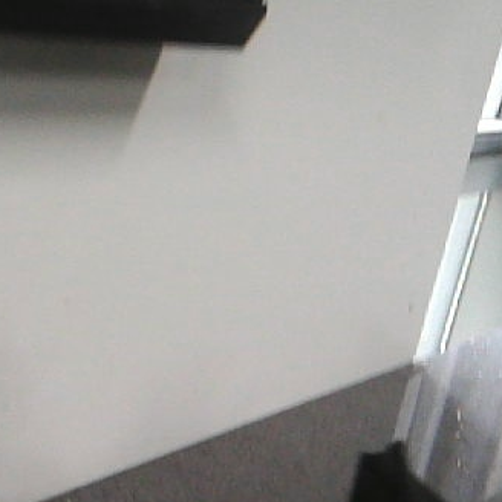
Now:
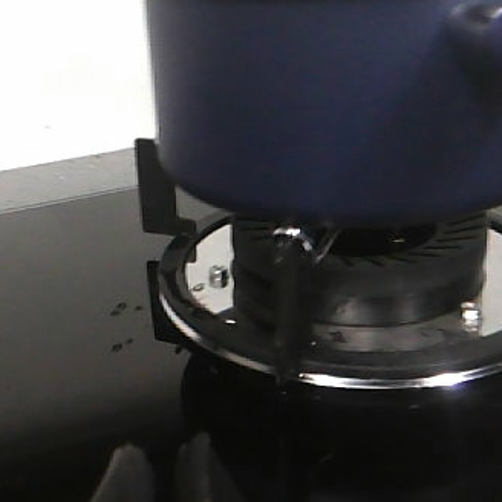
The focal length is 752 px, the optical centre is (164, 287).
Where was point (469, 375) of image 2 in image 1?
out of view
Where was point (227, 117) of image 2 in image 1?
out of view
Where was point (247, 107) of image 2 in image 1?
out of view
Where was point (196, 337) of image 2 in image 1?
out of view
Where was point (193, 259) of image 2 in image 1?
out of view
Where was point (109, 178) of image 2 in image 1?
out of view
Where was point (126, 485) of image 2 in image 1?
on the gripper
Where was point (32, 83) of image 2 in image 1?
out of view
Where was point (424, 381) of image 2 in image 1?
out of view
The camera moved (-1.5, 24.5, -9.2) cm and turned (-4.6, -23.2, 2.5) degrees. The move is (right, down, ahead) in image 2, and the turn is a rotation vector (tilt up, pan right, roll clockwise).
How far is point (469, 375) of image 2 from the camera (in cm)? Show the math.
Same point in image 1: out of view, so can't triangulate
Estimated depth ≈ 26.9 cm
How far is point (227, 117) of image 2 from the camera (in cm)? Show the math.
Same point in image 1: out of view, so can't triangulate
Estimated depth ≈ 25.8 cm
